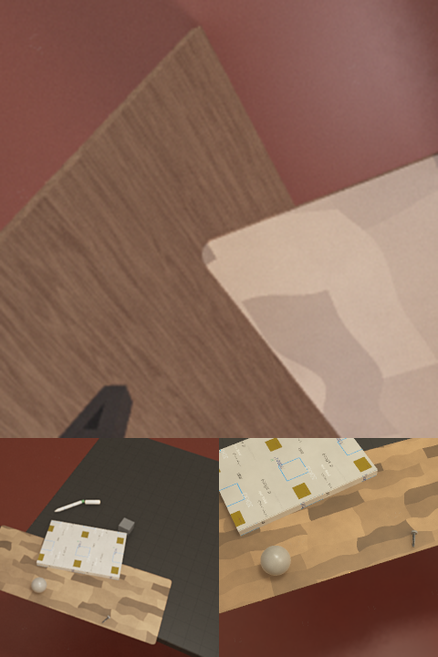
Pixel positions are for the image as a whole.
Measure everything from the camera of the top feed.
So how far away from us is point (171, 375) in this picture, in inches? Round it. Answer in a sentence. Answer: Along the camera's viewing axis, point (171, 375) is 24in out.
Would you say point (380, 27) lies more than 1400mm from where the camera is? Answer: No.
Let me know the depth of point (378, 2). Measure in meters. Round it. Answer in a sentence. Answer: From where the picture was taken, point (378, 2) is about 0.82m away.
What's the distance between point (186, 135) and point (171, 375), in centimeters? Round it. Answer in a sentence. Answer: The 3D distance between point (186, 135) and point (171, 375) comes to 33cm.
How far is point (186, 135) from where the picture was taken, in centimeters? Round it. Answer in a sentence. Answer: Looking through the camera, point (186, 135) is about 78cm away.
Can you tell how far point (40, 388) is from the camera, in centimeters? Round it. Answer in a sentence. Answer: In camera coordinates, point (40, 388) has a depth of 47cm.
